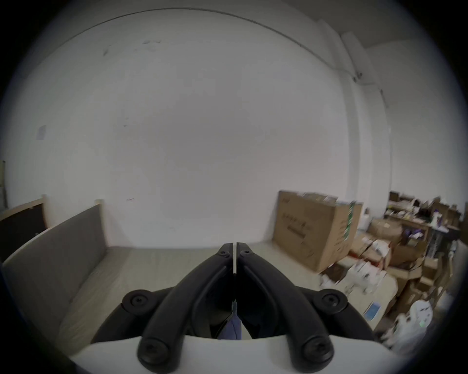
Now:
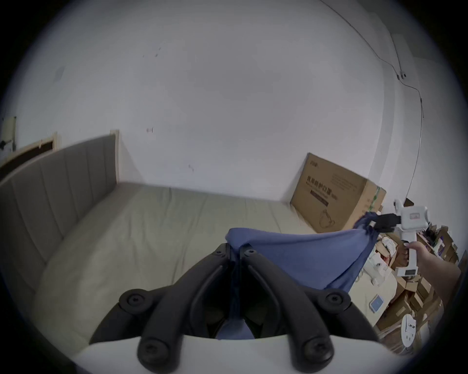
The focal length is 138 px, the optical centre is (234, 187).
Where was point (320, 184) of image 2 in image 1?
[294, 219]
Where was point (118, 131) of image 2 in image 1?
[102, 201]
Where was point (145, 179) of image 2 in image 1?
[133, 242]
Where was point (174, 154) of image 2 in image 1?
[155, 218]
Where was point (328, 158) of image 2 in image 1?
[299, 189]
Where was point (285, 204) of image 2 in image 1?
[267, 243]
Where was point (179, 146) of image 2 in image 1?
[158, 211]
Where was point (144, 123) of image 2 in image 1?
[123, 193]
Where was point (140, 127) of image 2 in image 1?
[120, 196]
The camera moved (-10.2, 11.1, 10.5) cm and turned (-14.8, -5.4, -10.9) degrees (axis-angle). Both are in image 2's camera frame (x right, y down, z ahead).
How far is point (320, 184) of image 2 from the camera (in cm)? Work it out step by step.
In image 1: (294, 219)
Lens distortion: too large to triangulate
Depth ~ 93.0 cm
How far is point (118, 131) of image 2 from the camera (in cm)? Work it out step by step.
In image 1: (102, 201)
Lens distortion: too large to triangulate
Depth ~ 70.0 cm
